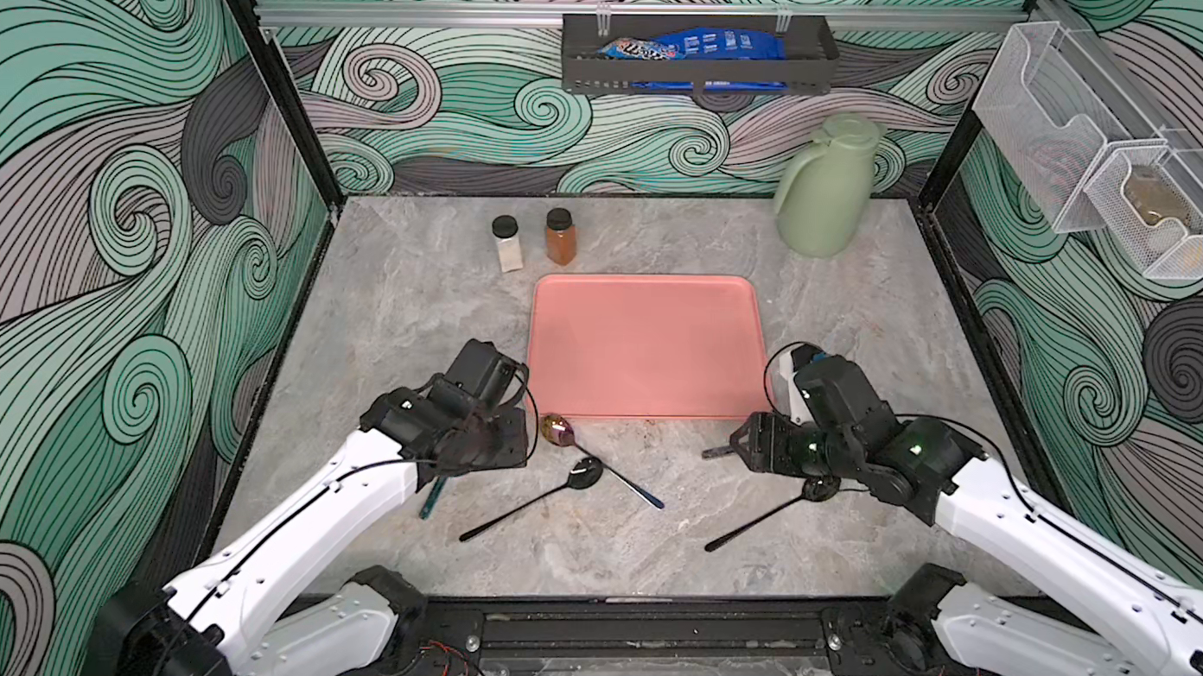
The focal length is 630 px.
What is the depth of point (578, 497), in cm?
86.5
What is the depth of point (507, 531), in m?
0.83
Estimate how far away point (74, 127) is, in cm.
66.7
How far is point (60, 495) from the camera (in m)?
0.65
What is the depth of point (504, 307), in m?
1.08
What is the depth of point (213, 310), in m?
0.91
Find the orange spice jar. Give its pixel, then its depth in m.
(561, 232), 1.069 m
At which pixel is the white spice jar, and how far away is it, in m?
(505, 226), 1.059 m
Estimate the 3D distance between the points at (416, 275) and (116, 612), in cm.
74.0
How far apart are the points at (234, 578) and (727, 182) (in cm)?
102.5
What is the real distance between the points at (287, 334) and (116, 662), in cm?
73.6
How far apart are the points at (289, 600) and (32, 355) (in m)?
0.40
